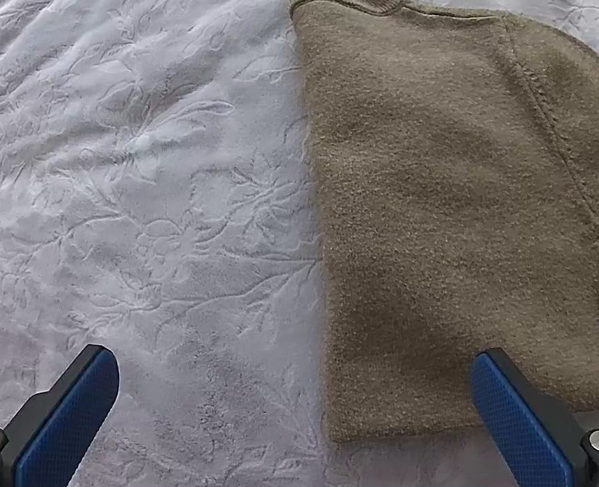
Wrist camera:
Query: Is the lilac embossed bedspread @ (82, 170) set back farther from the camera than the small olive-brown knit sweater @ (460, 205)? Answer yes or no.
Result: Yes
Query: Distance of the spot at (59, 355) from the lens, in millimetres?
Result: The spot at (59, 355) sits about 259 millimetres away.
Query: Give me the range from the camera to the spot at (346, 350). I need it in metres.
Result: It's 0.223 metres away.
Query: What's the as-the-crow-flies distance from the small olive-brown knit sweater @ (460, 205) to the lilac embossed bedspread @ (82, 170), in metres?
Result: Looks like 0.264 metres.
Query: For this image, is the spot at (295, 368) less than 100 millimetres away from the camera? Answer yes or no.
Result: No
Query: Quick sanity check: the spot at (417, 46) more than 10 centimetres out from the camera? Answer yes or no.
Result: Yes
